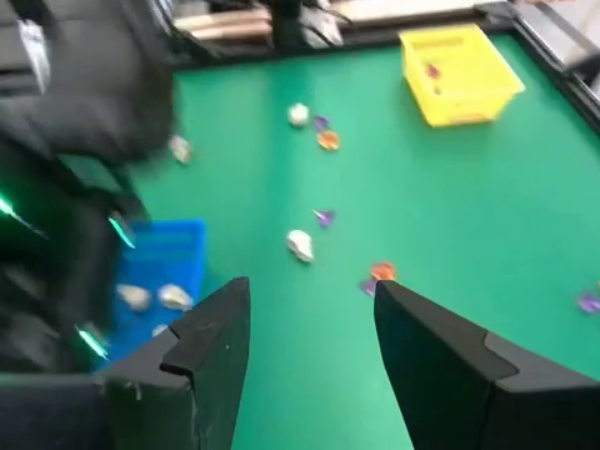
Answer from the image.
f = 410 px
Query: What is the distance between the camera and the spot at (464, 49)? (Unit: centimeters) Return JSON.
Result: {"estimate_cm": 60.7}
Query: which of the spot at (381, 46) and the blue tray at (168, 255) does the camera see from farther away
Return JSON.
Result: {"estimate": "spot at (381, 46)"}
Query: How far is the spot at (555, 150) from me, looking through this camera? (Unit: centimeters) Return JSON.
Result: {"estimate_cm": 52.3}
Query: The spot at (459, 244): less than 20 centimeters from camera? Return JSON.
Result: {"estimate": false}
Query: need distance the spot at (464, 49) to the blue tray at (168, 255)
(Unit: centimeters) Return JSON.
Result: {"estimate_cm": 51.4}
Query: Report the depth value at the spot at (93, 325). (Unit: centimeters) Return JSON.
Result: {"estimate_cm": 21.5}
